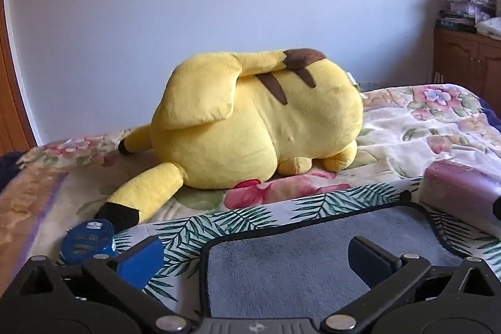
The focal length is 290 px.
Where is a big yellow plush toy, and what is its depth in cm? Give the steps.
Pixel: (234, 117)
Edges: (200, 54), (236, 184)
Apparent size = sqrt((236 - 200)**2 + (184 - 54)**2) = 135 px
Real size ~ 22.1 cm
Distance = focal length * real size / apparent size = 290 * 22.1 / 135 = 47.5 cm
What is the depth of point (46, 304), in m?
0.055
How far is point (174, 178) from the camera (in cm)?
42.7
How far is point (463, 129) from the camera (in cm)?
61.1
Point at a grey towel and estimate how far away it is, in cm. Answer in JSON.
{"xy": [297, 273], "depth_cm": 28.8}
